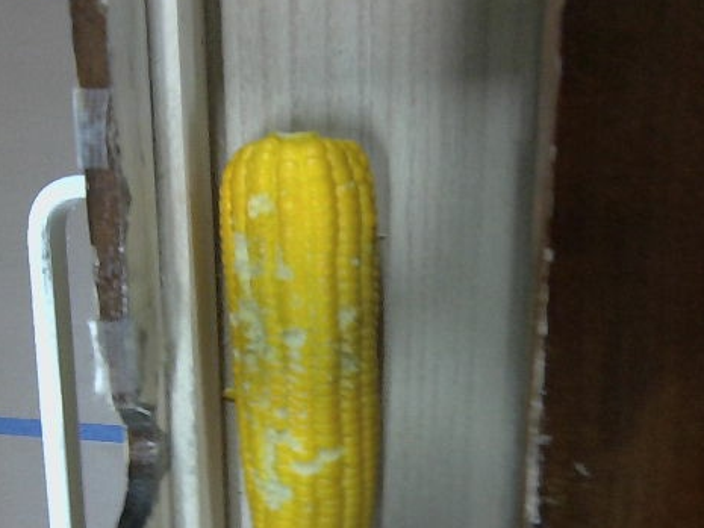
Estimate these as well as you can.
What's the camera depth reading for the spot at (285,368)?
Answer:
The picture puts the spot at (285,368) at a depth of 22.2 cm.
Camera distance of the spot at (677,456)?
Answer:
The picture puts the spot at (677,456) at a depth of 17.4 cm.
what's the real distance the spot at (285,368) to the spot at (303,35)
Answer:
Going straight from the spot at (285,368) to the spot at (303,35) covers 11.7 cm.
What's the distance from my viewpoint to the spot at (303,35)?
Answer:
Relative to the camera, the spot at (303,35) sits at a depth of 25.0 cm.
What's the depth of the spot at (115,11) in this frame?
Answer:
The depth of the spot at (115,11) is 18.4 cm.
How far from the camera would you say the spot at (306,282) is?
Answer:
From the viewpoint of this photo, the spot at (306,282) is 21.7 cm away.
